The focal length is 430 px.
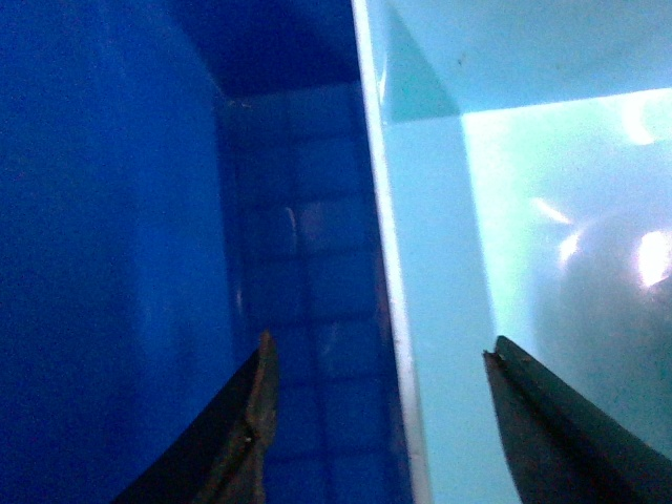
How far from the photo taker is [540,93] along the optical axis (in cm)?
19.7

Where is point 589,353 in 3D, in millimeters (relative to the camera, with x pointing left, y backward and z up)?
(-109, -192, -41)

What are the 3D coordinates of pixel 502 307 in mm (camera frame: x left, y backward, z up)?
(-71, -195, -20)

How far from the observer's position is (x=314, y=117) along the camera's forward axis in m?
0.236

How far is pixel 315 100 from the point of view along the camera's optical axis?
0.237 meters

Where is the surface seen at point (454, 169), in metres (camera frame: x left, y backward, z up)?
(-0.051, -0.205, 0.045)

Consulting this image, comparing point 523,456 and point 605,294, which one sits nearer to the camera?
point 523,456

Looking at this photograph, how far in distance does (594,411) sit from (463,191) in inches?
5.47

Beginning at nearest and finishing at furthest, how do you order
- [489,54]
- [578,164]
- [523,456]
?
[523,456], [489,54], [578,164]

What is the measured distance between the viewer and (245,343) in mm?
212

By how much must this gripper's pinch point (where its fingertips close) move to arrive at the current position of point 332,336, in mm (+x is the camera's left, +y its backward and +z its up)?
(16, -112, -14)

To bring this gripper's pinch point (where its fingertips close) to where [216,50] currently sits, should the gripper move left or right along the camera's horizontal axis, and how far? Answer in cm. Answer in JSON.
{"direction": "left", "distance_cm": 6.8}

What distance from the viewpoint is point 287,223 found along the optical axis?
9.09 inches

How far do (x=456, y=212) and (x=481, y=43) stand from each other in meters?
0.073

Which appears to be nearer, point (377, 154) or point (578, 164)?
point (377, 154)

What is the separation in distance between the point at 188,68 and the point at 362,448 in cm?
19.8

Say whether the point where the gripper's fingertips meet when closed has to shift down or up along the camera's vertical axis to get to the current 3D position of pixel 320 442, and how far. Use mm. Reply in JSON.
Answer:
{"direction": "down", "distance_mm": 67}

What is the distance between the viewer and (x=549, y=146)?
0.206m

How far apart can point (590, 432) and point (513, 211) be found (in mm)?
147

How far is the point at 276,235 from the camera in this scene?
0.230m

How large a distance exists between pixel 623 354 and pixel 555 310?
0.035m

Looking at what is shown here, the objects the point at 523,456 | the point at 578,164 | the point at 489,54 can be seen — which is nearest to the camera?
the point at 523,456

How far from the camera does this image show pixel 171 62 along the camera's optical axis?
0.190 m

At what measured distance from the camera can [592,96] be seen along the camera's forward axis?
201 millimetres

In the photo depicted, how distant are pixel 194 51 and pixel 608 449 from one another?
8.18 inches

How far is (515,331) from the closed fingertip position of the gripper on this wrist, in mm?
115
